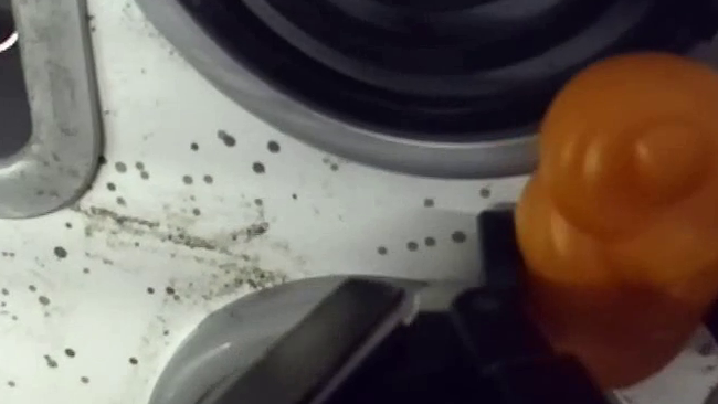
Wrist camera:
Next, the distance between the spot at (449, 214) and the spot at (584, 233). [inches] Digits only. 2.2
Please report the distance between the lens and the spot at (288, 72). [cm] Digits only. 16.4
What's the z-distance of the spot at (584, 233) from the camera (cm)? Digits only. 12.9
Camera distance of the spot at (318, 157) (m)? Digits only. 0.185
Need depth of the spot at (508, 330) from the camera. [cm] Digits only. 11.5
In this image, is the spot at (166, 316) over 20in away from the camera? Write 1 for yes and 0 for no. 0
